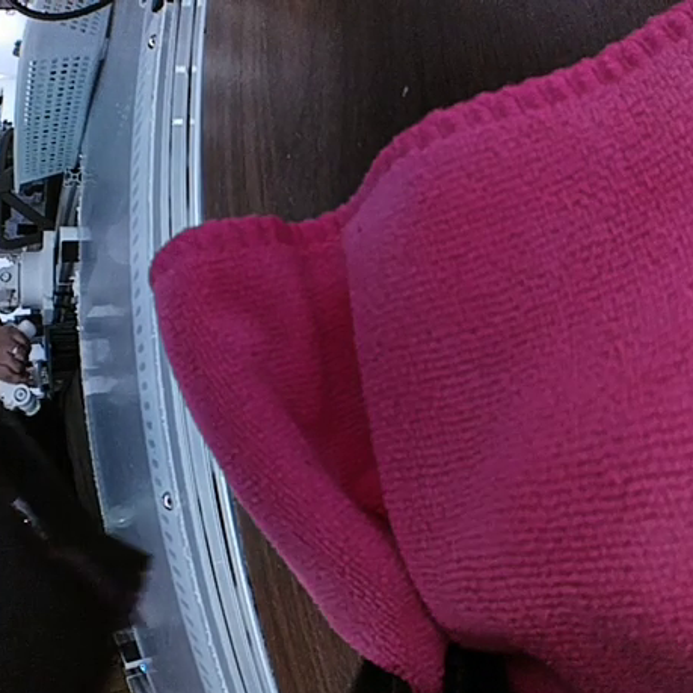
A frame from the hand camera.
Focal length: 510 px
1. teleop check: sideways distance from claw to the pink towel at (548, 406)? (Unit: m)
0.014 m right
